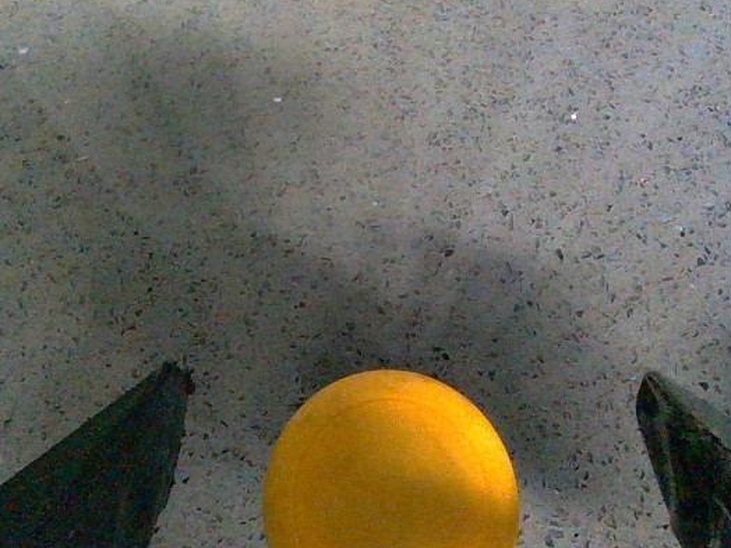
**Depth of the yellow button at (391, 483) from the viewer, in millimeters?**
Around 77 mm.

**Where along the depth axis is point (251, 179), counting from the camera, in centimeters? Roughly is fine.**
Approximately 19 cm.

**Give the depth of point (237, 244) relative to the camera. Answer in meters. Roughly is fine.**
Looks like 0.18 m.

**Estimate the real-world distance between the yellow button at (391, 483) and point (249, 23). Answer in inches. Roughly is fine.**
Straight line: 8 in.

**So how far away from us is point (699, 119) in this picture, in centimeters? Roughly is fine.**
It's roughly 19 cm from the lens.

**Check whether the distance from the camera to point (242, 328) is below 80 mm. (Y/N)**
N

